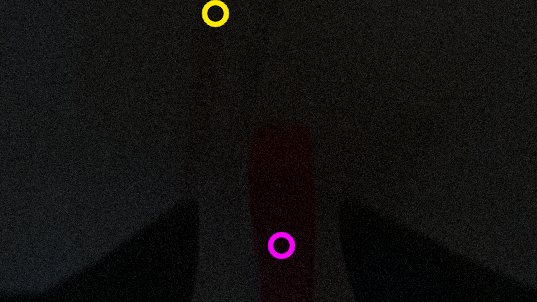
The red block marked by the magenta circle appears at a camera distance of 93 millimeters.
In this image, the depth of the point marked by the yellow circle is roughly 93 millimeters.
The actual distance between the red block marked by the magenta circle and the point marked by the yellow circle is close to 60 millimeters.
